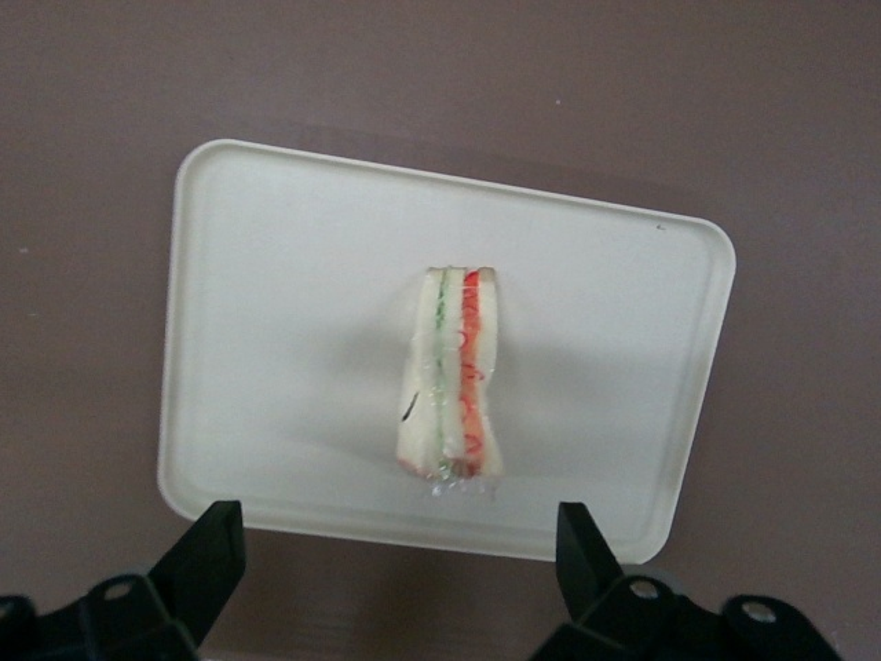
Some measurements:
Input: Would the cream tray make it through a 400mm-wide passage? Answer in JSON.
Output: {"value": true}
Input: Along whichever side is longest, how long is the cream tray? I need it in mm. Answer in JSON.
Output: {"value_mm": 386}
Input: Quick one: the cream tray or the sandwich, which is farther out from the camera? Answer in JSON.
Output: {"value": "cream tray"}
